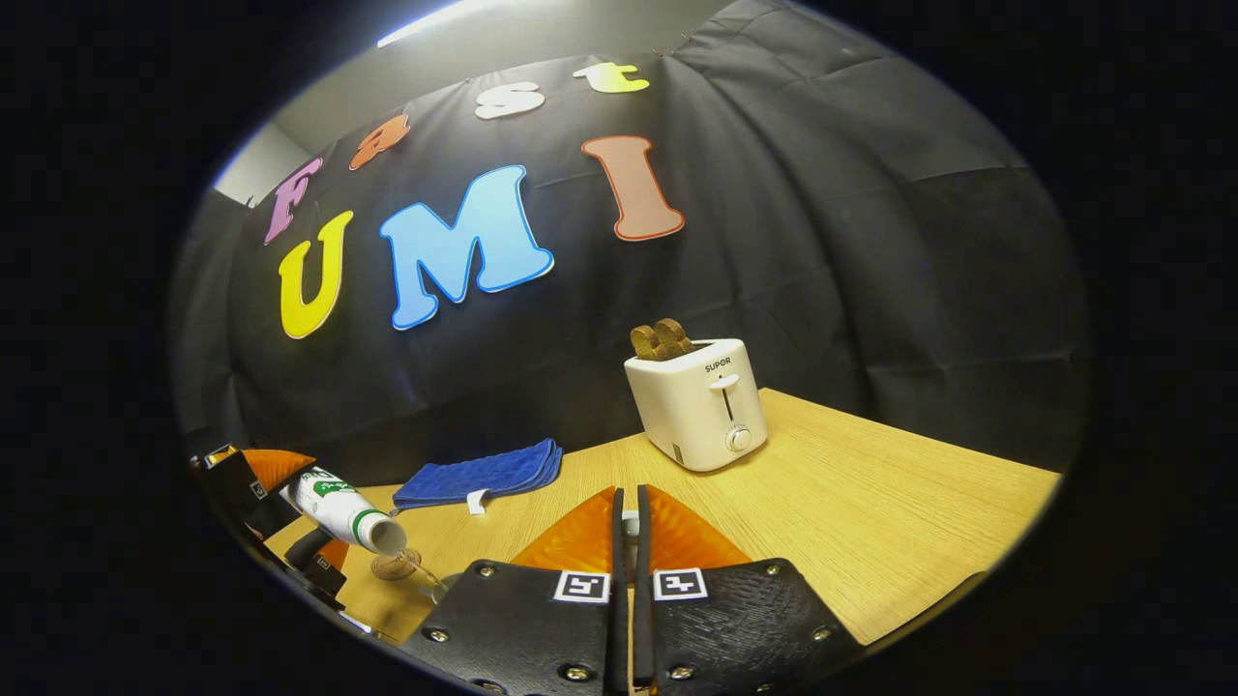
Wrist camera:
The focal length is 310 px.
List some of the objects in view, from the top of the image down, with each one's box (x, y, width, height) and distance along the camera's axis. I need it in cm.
- colorful letter cutout: [581, 135, 104, 106]; 57.9 cm
- colorful letter cutout: [379, 165, 175, 165]; 52.1 cm
- white toaster: [624, 338, 143, 133]; 31.1 cm
- blue towel: [393, 439, 169, 70]; 44.9 cm

